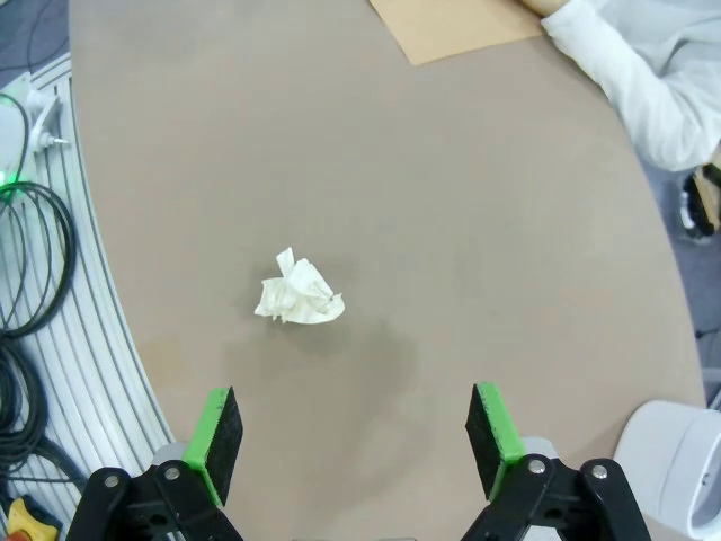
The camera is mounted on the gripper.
How far does the paper near (297, 290) lie from the point of view of this shot (metres)? Reply in plain English.
Around 0.319 m.

distance from camera to the point at (471, 292) (metres)? Reply in plain English.
The camera is 0.371 m from the point at (471, 292).

i need the depth for the point at (122, 209)
In metres, please. Reply in plain English.
The depth is 0.337 m.

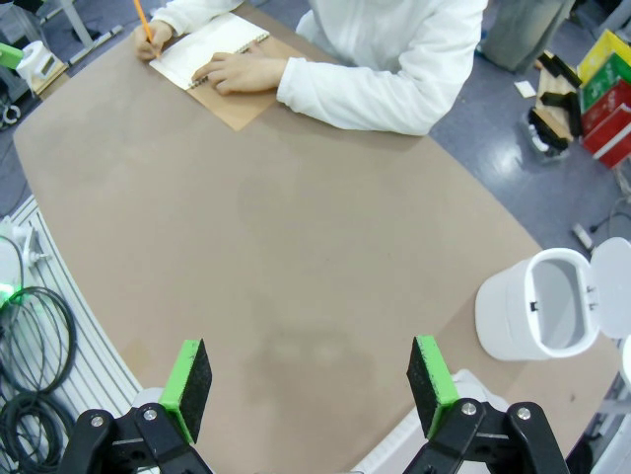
How far does the point at (544, 52) lie from the point of view of this shot (metres)? Reply in plain English.
Around 1.872 m.

distance from camera to the point at (154, 307) (metres)? Reply in plain English.
The camera is 0.470 m from the point at (154, 307).

i need the depth for the point at (171, 100)
In metres, please. Reply in plain English.
The depth is 0.576 m.

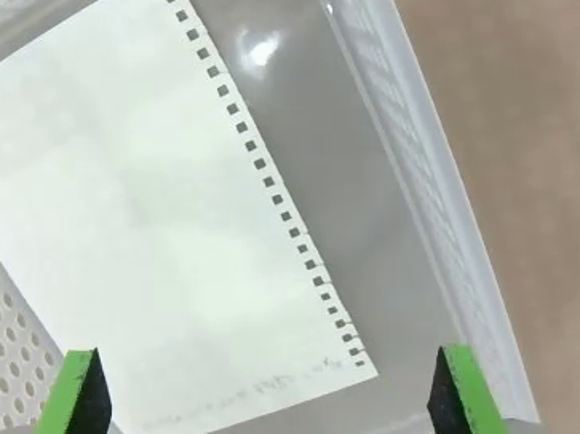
How far does the paper near (136, 200) lie from the point of view of this shot (metres)? Reply in plain English.
Around 0.242 m.

distance from camera to the point at (47, 378) (metres)? Reply in plain English.
The camera is 0.259 m from the point at (47, 378).

i need the depth for the point at (393, 179)
In metres, please. Reply in plain English.
The depth is 0.239 m.

